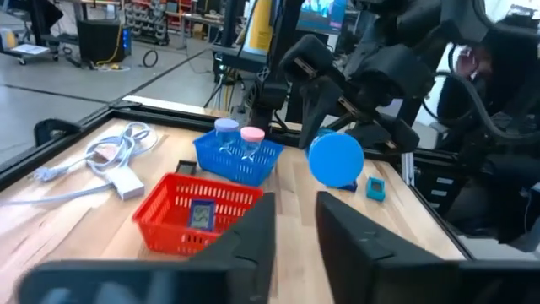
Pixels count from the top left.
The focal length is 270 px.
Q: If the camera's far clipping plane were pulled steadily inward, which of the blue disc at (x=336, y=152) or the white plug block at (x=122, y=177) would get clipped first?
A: The white plug block
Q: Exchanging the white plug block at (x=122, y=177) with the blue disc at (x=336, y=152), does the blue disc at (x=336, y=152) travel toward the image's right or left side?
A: Left
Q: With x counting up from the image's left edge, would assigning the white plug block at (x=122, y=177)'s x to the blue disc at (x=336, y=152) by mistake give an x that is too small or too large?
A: Too small
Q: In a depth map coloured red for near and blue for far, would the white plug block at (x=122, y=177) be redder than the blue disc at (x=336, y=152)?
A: No
